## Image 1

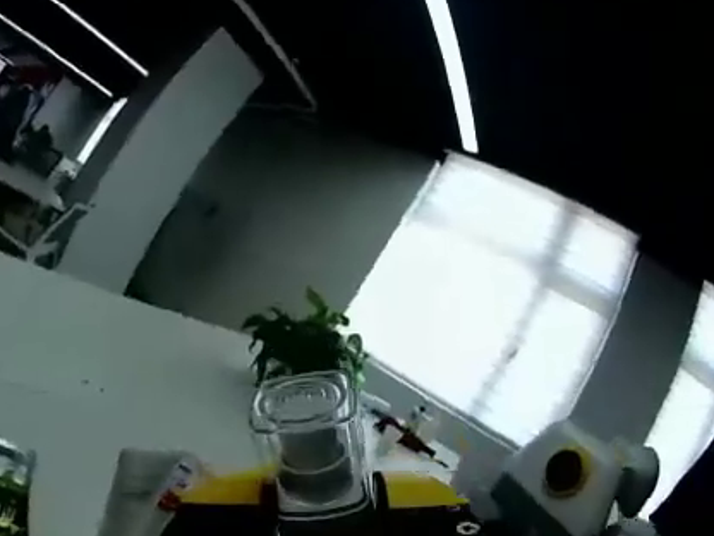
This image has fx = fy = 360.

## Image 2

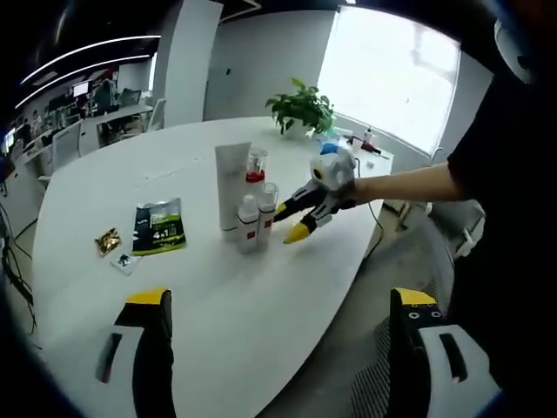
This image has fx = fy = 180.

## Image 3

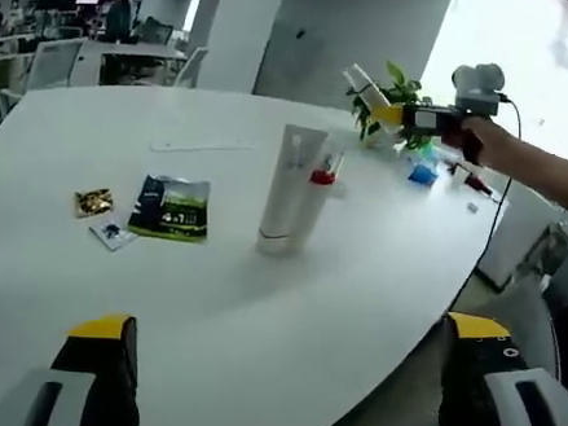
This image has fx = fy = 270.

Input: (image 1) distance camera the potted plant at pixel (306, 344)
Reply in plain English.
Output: About 1.05 m.
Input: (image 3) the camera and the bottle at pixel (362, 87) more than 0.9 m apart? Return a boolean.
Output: false
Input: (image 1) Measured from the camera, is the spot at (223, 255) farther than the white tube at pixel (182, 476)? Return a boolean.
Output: true
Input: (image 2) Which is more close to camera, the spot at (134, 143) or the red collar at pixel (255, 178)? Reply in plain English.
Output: Pretty sure it's the red collar at pixel (255, 178).
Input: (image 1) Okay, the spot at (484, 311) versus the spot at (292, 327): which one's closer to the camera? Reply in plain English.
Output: That would be the spot at (292, 327).
